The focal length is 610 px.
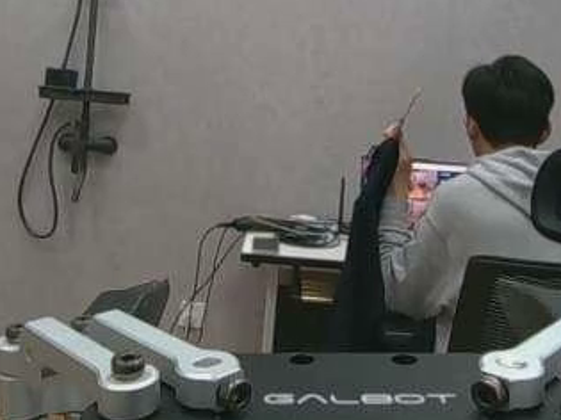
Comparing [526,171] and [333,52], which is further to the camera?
[333,52]

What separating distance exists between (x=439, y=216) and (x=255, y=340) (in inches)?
43.46

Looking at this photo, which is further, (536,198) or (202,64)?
(202,64)

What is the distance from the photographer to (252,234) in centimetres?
193.5

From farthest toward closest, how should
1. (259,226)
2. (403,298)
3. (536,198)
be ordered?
(259,226) → (403,298) → (536,198)

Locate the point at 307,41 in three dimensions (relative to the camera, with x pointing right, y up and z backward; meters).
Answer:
(0.096, 0.589, -2.086)

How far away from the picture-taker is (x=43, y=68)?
2097mm

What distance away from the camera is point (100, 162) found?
2.155 metres

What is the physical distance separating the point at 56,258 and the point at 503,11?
1800mm

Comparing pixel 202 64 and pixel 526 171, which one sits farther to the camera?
pixel 202 64

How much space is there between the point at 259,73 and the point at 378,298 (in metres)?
1.040

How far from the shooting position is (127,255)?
2211 mm

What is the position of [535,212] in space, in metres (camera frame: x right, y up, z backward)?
(0.409, -0.003, -0.976)

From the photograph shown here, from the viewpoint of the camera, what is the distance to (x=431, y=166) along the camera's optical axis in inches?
78.63

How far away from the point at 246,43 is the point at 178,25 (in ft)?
0.791

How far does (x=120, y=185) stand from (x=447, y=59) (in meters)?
1.231

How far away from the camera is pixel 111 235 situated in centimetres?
219.9

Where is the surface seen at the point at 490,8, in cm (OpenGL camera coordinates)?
(74.9, 71.8, -207.7)

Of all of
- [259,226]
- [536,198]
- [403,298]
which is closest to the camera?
[536,198]

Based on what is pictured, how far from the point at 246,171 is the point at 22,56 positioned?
2.847ft

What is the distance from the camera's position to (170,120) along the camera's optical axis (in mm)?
2131

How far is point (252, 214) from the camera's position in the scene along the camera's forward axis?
2187mm

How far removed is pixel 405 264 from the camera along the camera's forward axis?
4.439ft
